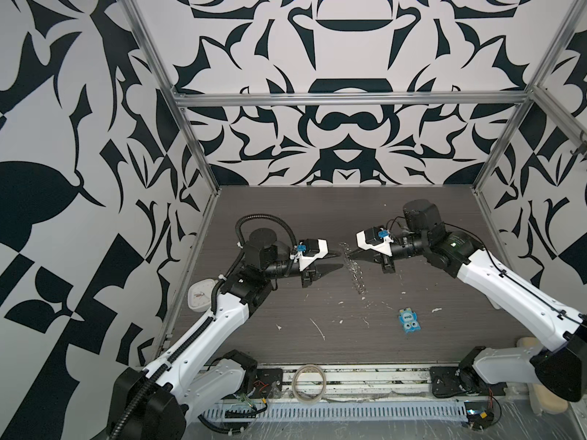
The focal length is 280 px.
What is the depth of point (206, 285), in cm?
90.0
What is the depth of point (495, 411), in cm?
71.7
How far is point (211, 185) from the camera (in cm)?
123.2
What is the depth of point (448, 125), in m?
1.05
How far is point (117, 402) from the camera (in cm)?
40.1
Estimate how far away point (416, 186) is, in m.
1.25
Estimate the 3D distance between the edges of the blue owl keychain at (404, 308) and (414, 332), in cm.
7.5
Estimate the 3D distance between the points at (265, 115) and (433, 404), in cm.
103.6
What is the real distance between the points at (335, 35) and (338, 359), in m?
0.94
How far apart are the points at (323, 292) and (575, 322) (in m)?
0.65
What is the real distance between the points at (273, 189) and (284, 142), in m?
0.22
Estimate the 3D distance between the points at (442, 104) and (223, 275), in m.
0.90
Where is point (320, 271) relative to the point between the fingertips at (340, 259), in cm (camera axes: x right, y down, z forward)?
-4.7, 1.7, -5.4
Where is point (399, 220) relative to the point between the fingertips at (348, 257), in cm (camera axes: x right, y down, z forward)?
11.0, -8.9, -5.2
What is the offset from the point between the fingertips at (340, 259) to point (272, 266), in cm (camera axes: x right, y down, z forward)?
-15.4, 0.5, -6.4
